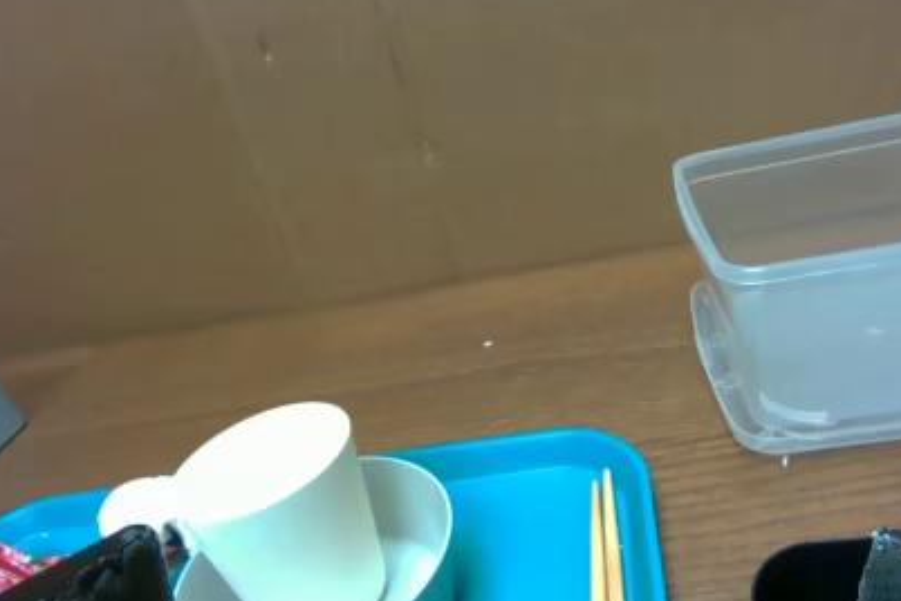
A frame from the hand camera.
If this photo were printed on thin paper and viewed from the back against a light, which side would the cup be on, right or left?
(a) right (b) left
(a) right
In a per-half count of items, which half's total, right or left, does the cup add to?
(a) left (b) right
(a) left
